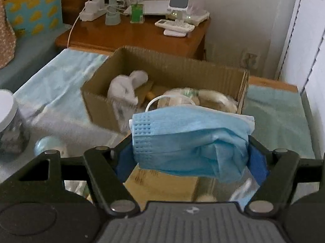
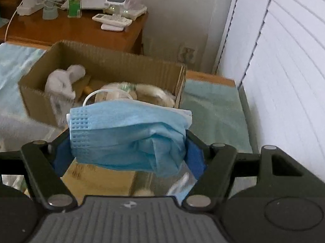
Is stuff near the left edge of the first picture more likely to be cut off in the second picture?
Yes
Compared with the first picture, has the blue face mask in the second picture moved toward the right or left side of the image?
Left
